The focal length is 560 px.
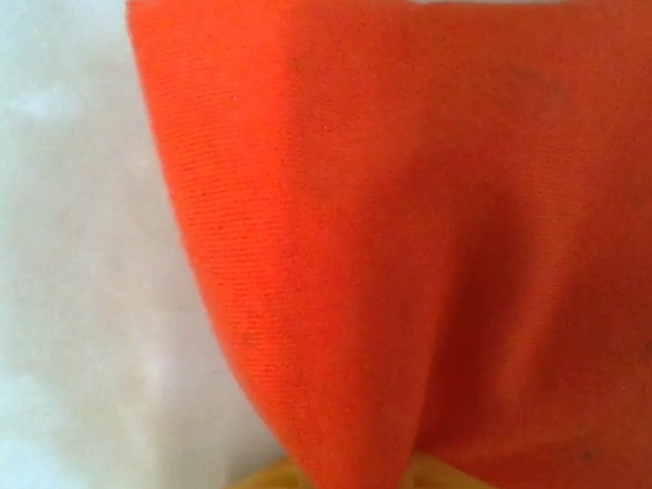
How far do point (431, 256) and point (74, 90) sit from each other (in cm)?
5.6

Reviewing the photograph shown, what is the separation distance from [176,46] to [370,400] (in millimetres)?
50

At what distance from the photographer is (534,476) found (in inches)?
3.42

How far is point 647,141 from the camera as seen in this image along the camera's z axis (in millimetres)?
92

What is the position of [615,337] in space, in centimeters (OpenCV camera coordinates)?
(4.8, 1.5, 9.0)

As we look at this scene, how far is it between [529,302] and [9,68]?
3.23 inches

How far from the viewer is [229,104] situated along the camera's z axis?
0.07 metres

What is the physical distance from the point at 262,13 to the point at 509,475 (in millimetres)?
77

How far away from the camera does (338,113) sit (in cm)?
7.1

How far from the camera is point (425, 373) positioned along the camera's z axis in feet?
0.25

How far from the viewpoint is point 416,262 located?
7.5 centimetres

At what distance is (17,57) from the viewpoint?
0.264 ft

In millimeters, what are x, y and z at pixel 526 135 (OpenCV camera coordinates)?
(30, -16, 83)

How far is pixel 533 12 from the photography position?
0.09m

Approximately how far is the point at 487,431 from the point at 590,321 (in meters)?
0.03

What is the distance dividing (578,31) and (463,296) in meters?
0.05

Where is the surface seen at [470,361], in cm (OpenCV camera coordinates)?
(2.2, 1.8, 8.3)

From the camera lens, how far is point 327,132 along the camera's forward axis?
70mm
